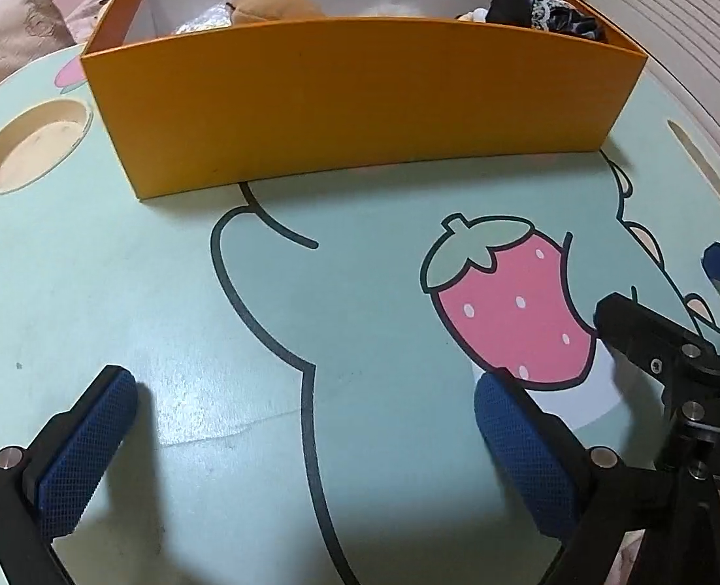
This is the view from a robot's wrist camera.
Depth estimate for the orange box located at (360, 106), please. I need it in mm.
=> 132 mm
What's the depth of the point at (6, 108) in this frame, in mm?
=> 168 mm
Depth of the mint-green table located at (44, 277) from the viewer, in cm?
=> 12.1 cm
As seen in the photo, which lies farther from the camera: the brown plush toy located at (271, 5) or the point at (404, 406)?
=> the brown plush toy located at (271, 5)
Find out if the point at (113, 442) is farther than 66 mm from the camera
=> yep
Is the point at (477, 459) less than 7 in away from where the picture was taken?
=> yep
